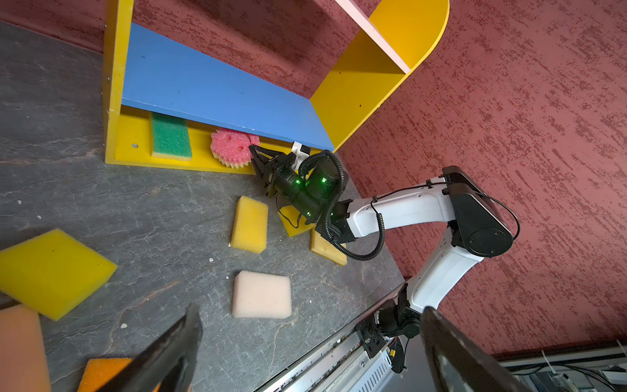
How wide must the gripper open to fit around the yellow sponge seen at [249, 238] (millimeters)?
The span of the yellow sponge seen at [249, 238] from edge to edge is 72 millimeters.
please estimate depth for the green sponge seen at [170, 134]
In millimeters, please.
Along the camera's viewing axis, the green sponge seen at [170, 134] is 464 millimeters out.
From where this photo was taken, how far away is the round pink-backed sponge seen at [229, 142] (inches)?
The distance from the camera to the round pink-backed sponge seen at [229, 142] is 20.3 inches.
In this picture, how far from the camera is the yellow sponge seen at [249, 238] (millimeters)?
In camera coordinates, the yellow sponge seen at [249, 238] has a depth of 459 millimeters.
